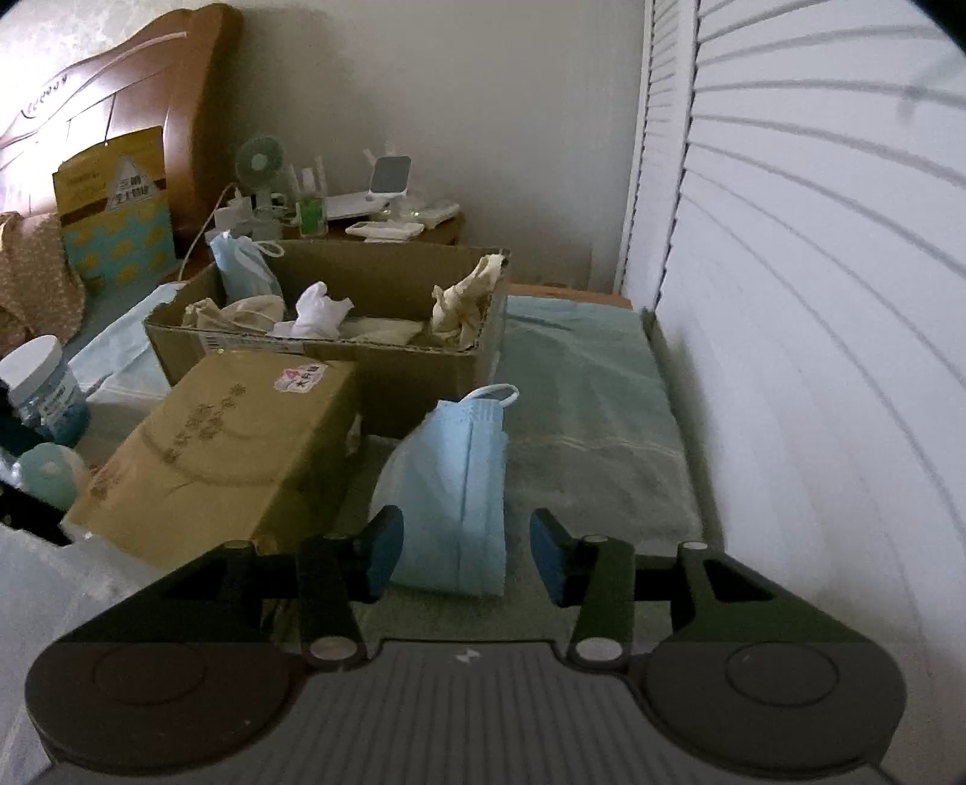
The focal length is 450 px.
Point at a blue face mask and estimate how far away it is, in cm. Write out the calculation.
Pixel: (444, 475)
Opposite edges: (378, 481), (503, 490)
Size in pixels = √((503 − 378)² + (490 − 481)²) = 125 px
Actual size ≈ 5.1 cm
Distance from the camera = focal length × actual size / size in pixels = 450 × 5.1 / 125 = 18.4 cm
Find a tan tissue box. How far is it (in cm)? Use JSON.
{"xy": [243, 453], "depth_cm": 15.7}
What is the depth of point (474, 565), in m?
0.163
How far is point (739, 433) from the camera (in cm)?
20.5
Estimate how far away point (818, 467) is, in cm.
13.0
